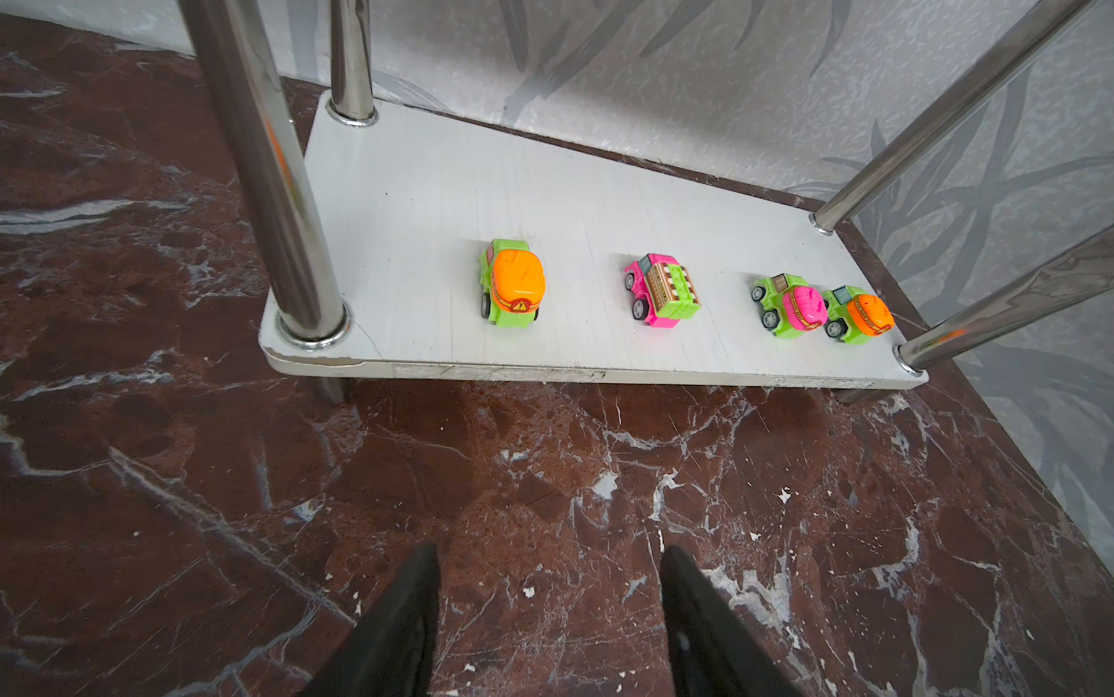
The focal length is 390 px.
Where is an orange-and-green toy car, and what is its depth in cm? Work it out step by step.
Pixel: (860, 318)
Opposite edges: (856, 287), (861, 343)
Apparent span = √((861 - 856)² + (343 - 287)²) = 56 px
Real span ≈ 4.3 cm
Depth = focal length × real span / apparent span = 390 × 4.3 / 56 = 29.9 cm
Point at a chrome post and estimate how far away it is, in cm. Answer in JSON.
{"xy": [222, 22], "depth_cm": 8.2}
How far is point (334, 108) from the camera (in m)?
0.26
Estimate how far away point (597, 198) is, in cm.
31.0
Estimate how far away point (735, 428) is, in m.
0.33
